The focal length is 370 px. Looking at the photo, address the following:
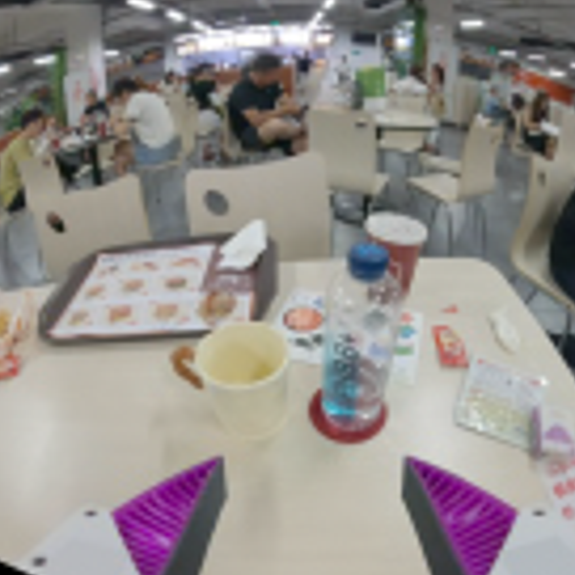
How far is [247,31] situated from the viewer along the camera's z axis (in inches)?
221.72

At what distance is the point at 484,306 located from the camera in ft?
1.810

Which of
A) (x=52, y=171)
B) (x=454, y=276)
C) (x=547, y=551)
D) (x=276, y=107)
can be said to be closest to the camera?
(x=547, y=551)

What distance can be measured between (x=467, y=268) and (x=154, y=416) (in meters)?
0.593

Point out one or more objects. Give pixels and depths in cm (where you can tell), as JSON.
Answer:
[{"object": "small red coaster", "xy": [348, 437], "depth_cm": 37.2}, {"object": "round pale table", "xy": [99, 450], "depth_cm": 36.3}, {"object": "paper cup", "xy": [399, 251]}, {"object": "clear water bottle", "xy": [357, 336]}, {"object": "cream mug", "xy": [238, 369], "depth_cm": 40.4}, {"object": "tray", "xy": [133, 289], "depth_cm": 62.1}]

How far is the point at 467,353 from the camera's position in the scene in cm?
46.5

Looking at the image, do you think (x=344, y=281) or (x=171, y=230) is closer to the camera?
(x=344, y=281)

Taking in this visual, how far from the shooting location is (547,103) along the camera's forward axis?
3.182m

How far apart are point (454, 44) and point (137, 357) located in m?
7.690

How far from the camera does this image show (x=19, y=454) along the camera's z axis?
0.345m

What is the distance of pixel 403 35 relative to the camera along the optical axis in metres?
5.560

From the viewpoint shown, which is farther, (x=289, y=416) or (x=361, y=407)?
(x=289, y=416)

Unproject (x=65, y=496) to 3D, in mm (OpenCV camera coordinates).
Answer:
(-259, 223, 307)

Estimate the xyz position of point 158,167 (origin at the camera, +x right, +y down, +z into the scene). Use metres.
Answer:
(-0.982, -0.925, 2.578)

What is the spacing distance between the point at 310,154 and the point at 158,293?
501mm

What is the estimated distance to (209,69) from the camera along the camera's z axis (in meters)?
3.337

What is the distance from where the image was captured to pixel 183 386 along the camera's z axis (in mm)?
444

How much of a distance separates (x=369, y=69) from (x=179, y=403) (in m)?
2.482
